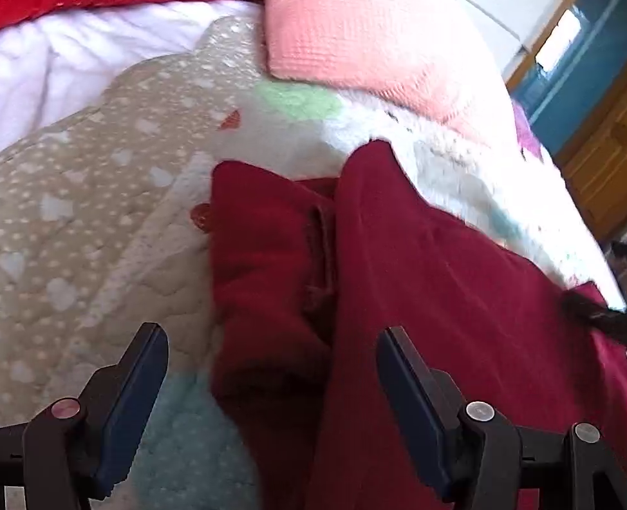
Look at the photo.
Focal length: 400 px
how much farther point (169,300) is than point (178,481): 5 cm.
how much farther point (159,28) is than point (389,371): 25 cm.
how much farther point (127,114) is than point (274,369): 9 cm.
